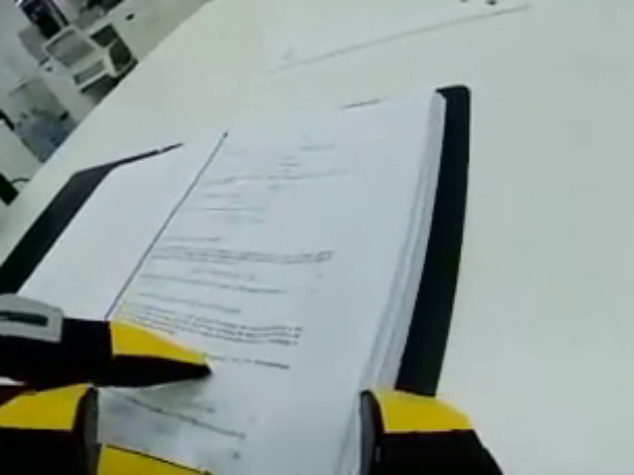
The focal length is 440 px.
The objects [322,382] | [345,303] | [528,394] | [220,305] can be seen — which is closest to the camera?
[528,394]

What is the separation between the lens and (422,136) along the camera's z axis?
0.827ft

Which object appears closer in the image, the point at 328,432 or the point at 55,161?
the point at 328,432

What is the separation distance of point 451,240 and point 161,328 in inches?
6.18

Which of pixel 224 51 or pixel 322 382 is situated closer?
pixel 322 382

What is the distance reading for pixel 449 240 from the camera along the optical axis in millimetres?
201

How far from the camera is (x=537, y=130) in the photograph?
225mm

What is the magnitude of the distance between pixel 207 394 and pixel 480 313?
12.2cm

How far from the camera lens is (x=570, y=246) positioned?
17.1 centimetres

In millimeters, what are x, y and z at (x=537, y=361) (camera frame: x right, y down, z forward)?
(84, 46, 147)

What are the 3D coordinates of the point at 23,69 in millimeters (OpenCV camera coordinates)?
(-2872, -1691, 3466)

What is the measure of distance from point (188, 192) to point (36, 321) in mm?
177

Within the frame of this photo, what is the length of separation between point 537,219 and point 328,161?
0.439ft

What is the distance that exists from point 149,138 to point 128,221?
17.4cm

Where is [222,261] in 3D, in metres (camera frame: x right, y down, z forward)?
(-0.054, 0.014, 0.247)

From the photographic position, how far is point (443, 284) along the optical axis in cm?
18.7

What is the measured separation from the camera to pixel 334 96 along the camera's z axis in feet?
1.14

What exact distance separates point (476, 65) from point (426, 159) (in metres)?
0.11

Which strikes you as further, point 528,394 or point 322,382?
point 322,382

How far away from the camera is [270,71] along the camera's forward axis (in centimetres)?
44.7

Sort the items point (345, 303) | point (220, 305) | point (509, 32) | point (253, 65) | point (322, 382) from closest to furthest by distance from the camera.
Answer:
point (322, 382) → point (345, 303) → point (220, 305) → point (509, 32) → point (253, 65)

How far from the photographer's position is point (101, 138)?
570 mm

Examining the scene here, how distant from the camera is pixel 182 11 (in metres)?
2.29
